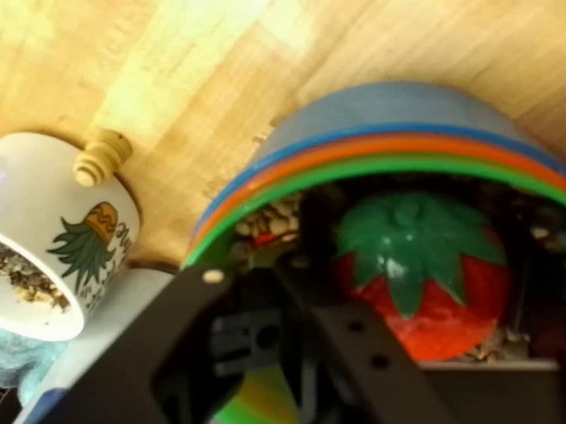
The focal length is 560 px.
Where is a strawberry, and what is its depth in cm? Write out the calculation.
Pixel: (425, 308)
Endpoints: (363, 199), (493, 333)
Apparent size = √((493 - 363)² + (333 - 199)²) = 187 px
Physical size ≈ 4.7 cm
Distance = focal length · physical size / apparent size = 560 · 4.7 / 187 = 14.1 cm
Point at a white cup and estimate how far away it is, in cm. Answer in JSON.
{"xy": [23, 178], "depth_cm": 22.1}
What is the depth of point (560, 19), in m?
0.147
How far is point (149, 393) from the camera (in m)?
0.084
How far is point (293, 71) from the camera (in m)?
0.184
